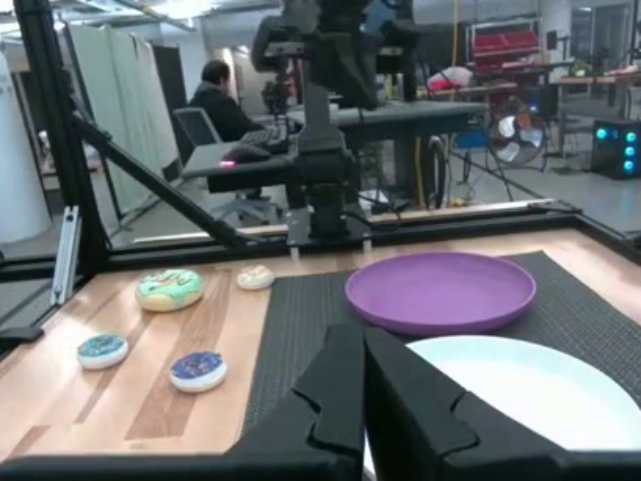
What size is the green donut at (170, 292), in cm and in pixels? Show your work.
Real size: about 7.8 cm
Opposite edges: (137, 290), (201, 290)
Size in pixels = 201 - 137 = 64 px
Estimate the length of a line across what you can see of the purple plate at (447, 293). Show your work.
Real size: about 19.2 cm
Opposite edges: (347, 294), (535, 294)
Size in pixels = 535 - 347 = 188 px
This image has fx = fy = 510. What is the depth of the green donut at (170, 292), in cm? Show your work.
Distance = focal length * real size / size in pixels = 510 * 7.8 / 64 = 62.2 cm
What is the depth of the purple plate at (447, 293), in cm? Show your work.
Distance = focal length * real size / size in pixels = 510 * 19.2 / 188 = 52.1 cm
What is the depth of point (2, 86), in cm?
337.2
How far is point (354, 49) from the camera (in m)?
0.50
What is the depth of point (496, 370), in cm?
41.0
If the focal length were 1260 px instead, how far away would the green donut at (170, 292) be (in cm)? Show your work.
Distance = focal length * real size / size in pixels = 1260 * 7.8 / 64 = 153.6 cm
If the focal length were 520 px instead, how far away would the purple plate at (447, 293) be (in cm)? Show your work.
Distance = focal length * real size / size in pixels = 520 * 19.2 / 188 = 53.1 cm
